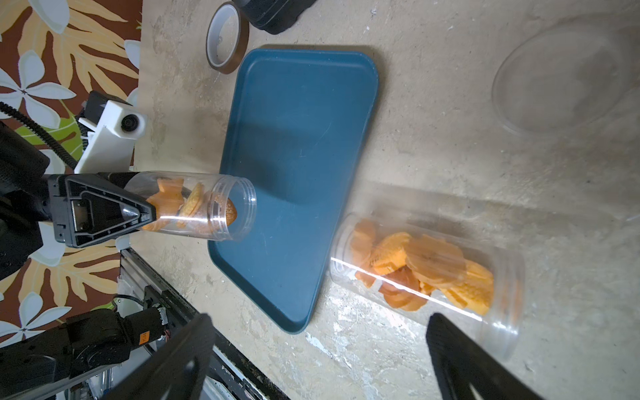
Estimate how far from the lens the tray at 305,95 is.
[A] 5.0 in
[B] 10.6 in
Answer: [B] 10.6 in
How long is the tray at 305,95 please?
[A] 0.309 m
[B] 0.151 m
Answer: [A] 0.309 m
